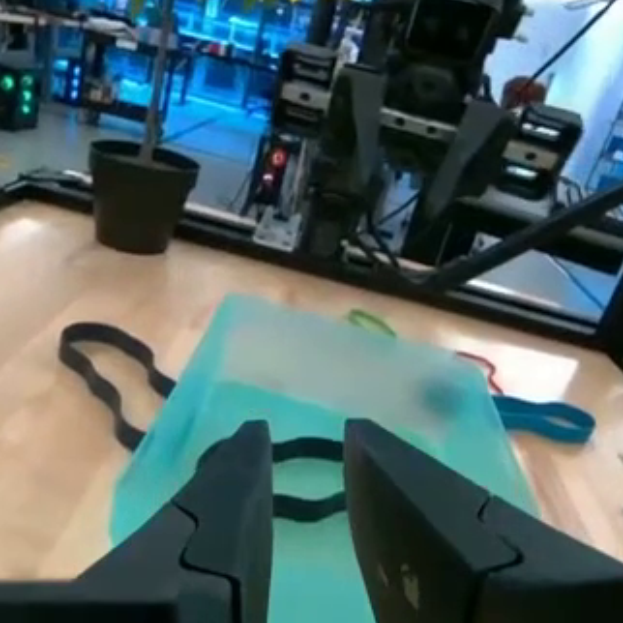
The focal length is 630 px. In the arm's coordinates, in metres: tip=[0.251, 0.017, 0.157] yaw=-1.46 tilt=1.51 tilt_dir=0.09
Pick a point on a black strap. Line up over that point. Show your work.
Black strap: at (302, 509)
Where the gripper would land: below the image
Gap right in the image ~ 0.061 m
Gap up in the image ~ 0.188 m
Image right, in the arm's axes = (cos(yaw), sin(yaw)) = (cos(-1.46), sin(-1.46)) = (0.111, -0.994)
Image up, in the arm's axes = (-sin(yaw), cos(yaw)) = (0.994, 0.111)
Move = gap right * image right + gap up * image up = 0.061 * (0.111, -0.994) + 0.188 * (0.994, 0.111) = (0.194, -0.040) m
Goal = tip + move = (0.251, 0.017) + (0.194, -0.040) = (0.445, -0.023) m
Distance to move = sqrt(0.194**2 + (-0.040)**2) = 0.198 m
Already lined up (within 0.02 m)? 0.198 >= 0.02, so no
